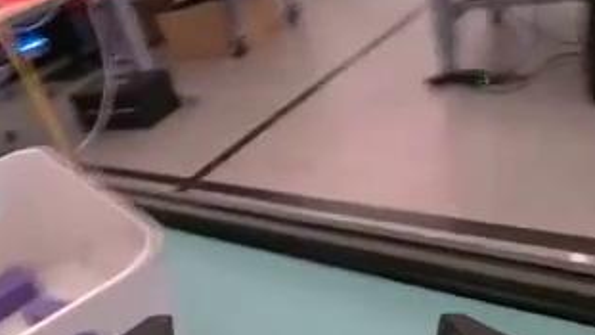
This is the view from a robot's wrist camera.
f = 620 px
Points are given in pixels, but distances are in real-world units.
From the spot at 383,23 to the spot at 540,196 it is 1.96 metres.
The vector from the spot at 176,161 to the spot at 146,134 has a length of 0.44 metres.
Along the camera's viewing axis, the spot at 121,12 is 3.08 metres out.
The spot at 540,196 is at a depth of 1.81 metres.
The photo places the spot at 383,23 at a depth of 3.56 metres.
